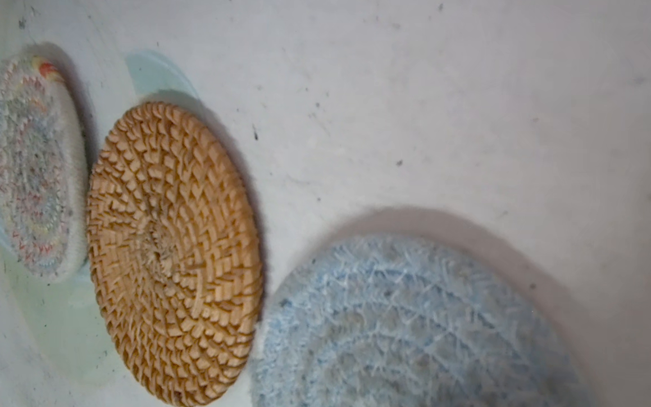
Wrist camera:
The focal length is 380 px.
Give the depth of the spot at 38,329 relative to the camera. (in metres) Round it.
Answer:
0.26
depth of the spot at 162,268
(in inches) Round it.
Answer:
6
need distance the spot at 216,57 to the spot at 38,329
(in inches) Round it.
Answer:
9
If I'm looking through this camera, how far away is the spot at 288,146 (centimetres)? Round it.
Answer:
12
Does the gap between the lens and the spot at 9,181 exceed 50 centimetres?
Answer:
nope
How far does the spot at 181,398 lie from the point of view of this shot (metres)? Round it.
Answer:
0.15
